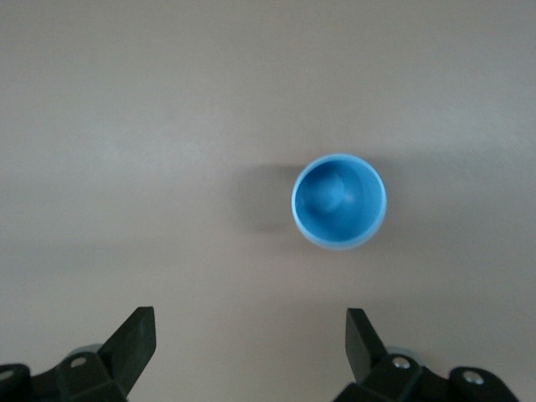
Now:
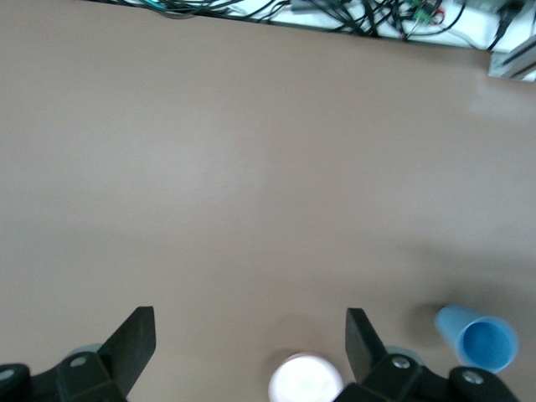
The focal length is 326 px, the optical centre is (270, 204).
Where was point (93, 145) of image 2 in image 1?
[29, 170]
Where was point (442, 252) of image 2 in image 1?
out of view
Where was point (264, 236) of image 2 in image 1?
[346, 261]
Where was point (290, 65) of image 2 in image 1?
out of view
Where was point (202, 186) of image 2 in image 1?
[231, 203]
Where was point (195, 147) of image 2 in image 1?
[206, 141]
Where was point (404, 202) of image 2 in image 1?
out of view
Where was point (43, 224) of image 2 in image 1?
out of view
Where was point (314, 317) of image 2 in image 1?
[438, 361]
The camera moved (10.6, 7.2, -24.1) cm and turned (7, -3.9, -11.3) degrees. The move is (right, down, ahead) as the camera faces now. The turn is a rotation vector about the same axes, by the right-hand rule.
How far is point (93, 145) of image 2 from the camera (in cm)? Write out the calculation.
Same point in image 1: (29, 170)
Lens distortion: small
With the camera's turn undone = (29, 170) rotated by (-7, 3.9, 11.3) degrees = (71, 169)
Disparity in y = 169 - 145 = 24 px
Pixels from centre = 169 - 204 = -35 px
Depth = (focal length * move down - pixels from centre * move ahead) / disparity = (326 * 7.2 - (-35) * (-24.1)) / 24 = (2347.2 - 843.5) / 24 = 1503.7 / 24 = 62.7 cm
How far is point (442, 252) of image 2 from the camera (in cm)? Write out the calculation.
Same point in image 1: out of view, so can't triangulate
Depth: about 58.1 cm
